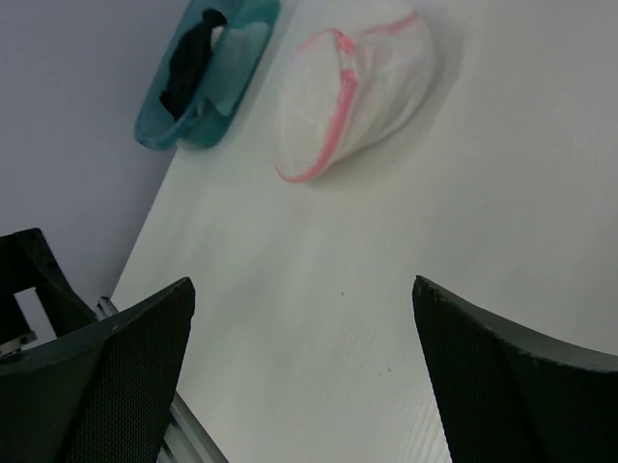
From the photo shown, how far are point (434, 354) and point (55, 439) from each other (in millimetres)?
105

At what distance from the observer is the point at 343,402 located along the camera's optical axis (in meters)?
0.323

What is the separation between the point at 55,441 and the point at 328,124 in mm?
313

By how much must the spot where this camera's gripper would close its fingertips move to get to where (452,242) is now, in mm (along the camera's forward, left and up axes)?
(159, -121, 12)

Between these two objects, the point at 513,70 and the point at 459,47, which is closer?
the point at 513,70

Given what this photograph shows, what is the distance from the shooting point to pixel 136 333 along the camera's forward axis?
97 mm

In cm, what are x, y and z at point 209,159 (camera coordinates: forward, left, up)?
(67.7, 17.6, 13.1)

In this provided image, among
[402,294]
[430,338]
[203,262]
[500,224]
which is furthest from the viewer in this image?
[203,262]

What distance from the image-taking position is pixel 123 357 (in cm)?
9.0

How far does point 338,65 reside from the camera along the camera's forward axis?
13.33 inches

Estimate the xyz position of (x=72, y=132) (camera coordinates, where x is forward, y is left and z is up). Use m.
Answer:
(0.687, 0.431, 0.184)

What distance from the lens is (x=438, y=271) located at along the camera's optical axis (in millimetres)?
308

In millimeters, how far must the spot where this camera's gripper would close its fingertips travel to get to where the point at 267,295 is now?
298

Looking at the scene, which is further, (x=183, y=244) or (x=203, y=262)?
(x=183, y=244)

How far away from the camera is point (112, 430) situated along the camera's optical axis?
0.086 meters

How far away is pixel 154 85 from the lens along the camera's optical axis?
2.458ft

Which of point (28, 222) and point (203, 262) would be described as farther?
point (28, 222)

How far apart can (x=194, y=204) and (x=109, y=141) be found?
0.794ft

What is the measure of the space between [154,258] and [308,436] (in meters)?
0.474

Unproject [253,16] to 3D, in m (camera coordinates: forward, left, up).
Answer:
(0.603, 0.086, 0.347)

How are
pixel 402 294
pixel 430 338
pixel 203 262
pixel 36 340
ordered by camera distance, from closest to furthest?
1. pixel 430 338
2. pixel 402 294
3. pixel 36 340
4. pixel 203 262

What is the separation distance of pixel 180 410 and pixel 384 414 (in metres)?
0.299

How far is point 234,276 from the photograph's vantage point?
49.9cm

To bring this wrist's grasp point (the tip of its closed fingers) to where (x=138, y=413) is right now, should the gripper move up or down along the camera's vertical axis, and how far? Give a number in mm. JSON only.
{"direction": "down", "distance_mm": 27}

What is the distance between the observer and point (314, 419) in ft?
1.107

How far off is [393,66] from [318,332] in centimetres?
25.8

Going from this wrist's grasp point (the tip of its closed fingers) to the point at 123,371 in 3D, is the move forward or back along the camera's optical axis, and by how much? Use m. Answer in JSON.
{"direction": "back", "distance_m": 0.058}
